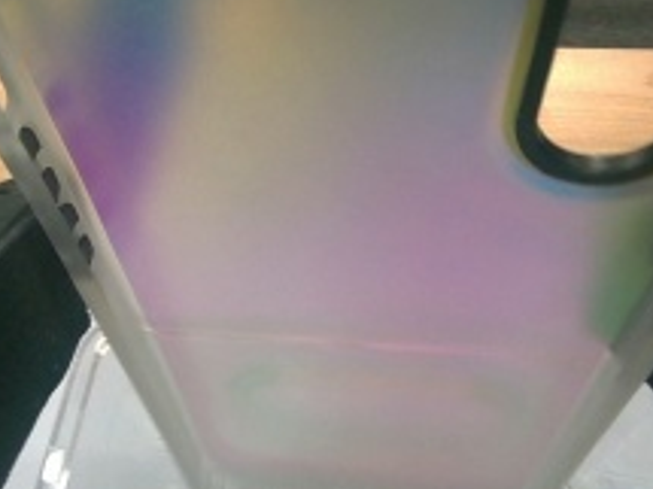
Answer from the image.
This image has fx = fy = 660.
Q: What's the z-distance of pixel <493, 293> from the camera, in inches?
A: I'd say 3.0 inches.
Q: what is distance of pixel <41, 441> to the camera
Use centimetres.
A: Approximately 18.0 centimetres.
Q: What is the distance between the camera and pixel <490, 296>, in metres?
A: Its depth is about 0.076 metres.
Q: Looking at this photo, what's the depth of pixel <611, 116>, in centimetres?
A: Close to 24.9 centimetres.
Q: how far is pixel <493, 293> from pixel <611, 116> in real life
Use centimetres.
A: 20.1 centimetres
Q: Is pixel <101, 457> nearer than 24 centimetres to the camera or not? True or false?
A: true
